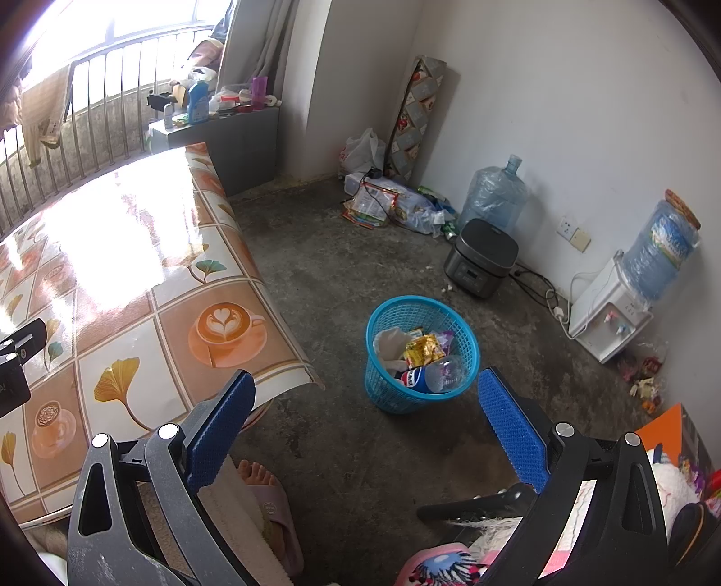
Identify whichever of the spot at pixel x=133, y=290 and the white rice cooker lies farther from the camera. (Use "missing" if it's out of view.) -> missing
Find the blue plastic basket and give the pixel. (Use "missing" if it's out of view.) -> x=421, y=355
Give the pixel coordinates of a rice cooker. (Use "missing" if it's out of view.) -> x=480, y=257
